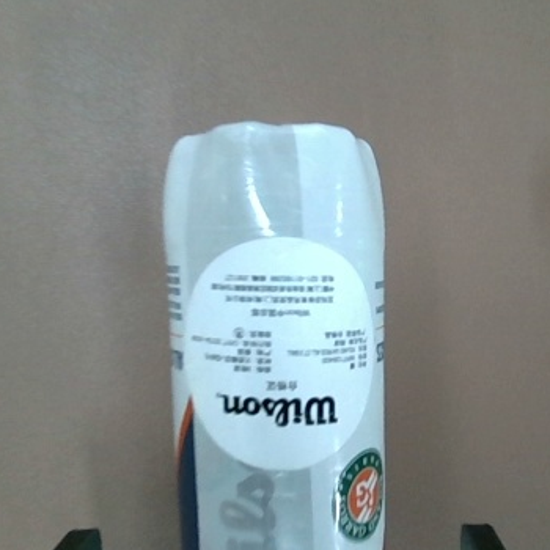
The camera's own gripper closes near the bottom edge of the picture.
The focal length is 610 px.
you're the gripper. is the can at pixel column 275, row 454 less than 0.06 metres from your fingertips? yep
